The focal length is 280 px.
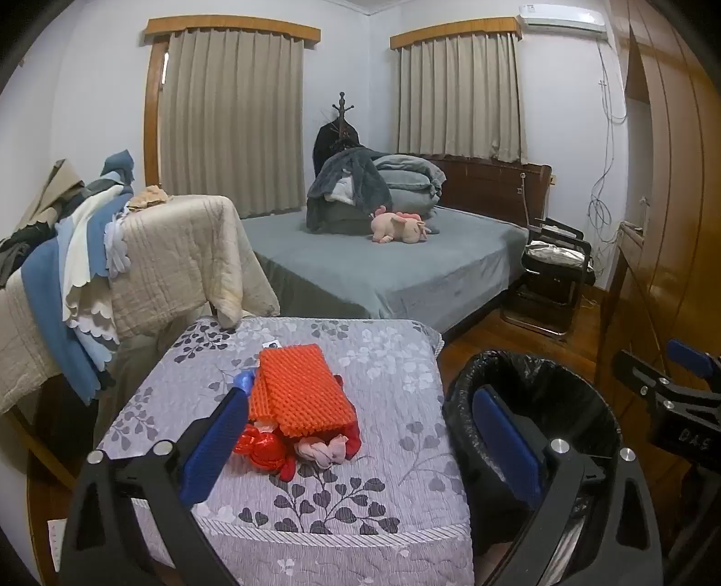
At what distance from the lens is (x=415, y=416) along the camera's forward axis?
38.8 centimetres

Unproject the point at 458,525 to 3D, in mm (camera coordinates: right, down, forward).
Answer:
(116, 269, 225)

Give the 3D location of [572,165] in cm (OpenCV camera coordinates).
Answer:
(178.3, -111.0, 166.7)

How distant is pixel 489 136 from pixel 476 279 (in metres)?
1.675

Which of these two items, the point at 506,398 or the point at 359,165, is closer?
the point at 506,398

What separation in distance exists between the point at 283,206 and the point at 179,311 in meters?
2.370

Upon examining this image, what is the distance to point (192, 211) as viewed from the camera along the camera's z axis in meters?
0.544

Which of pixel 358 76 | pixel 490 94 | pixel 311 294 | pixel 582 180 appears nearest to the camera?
pixel 311 294

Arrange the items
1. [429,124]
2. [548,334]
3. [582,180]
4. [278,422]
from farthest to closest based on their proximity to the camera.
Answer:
1. [429,124]
2. [582,180]
3. [548,334]
4. [278,422]

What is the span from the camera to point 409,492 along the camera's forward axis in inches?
10.80

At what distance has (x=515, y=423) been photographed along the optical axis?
0.080m

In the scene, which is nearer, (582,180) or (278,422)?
(278,422)

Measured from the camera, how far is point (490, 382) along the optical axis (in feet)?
1.482

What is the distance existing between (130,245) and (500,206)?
8.535 ft

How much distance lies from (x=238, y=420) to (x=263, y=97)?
2.947 meters

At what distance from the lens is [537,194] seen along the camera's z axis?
1938mm

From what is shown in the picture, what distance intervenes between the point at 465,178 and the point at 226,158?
2256 millimetres

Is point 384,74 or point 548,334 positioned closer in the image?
point 548,334

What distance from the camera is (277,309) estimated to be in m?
0.857

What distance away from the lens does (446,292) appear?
116.7 cm

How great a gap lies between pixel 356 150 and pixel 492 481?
5.745 ft

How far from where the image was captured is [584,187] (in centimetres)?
164.9

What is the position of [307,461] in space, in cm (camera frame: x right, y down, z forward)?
(-7.1, 22.3, 31.8)
